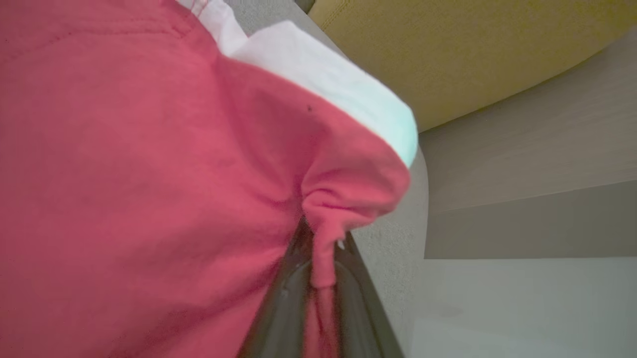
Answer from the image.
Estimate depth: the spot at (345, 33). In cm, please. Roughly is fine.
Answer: 36
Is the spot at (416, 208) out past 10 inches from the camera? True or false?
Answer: True.
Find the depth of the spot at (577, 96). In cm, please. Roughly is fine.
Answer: 32
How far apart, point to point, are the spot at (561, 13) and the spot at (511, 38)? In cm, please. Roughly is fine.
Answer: 5
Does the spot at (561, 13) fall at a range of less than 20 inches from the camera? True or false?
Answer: True.
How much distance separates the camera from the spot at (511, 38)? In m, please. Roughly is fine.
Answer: 0.30
